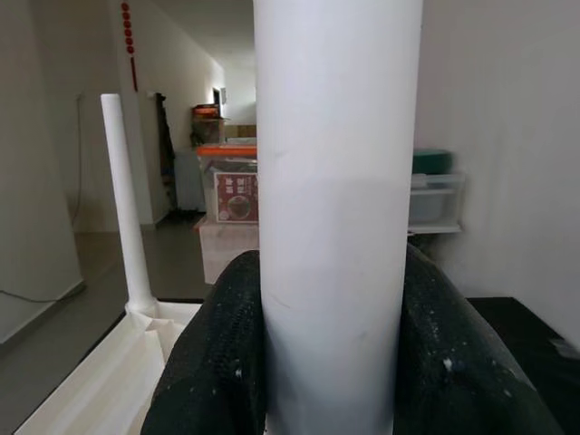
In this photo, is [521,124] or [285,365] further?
[521,124]

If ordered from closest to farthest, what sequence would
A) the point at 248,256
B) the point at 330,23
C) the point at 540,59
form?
the point at 330,23, the point at 248,256, the point at 540,59

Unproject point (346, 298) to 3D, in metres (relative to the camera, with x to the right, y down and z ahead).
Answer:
(0.010, 0.014, 0.062)

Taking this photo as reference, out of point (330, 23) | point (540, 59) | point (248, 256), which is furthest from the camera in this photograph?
point (540, 59)

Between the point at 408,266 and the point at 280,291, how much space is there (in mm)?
27

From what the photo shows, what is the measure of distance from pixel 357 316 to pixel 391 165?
0.086ft

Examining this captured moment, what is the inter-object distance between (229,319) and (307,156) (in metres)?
0.031

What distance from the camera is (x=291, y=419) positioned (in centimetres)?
6.9

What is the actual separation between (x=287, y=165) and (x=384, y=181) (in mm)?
16

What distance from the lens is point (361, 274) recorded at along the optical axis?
0.062 meters

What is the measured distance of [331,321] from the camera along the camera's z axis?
63 mm

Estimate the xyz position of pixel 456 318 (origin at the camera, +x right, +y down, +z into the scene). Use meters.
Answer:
(0.027, 0.017, 0.060)

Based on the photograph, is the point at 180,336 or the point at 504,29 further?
the point at 504,29

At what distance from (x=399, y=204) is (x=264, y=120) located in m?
0.028

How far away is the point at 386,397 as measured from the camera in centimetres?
6.8

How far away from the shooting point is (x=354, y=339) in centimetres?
6.3

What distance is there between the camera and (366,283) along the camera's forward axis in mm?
62

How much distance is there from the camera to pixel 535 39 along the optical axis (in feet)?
2.579

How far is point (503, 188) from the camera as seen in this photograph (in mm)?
848

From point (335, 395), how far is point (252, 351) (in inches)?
0.67

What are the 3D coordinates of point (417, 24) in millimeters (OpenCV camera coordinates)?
(21, -32, 62)

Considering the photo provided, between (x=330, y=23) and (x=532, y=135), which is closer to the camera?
(x=330, y=23)

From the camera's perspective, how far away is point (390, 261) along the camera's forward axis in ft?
0.210
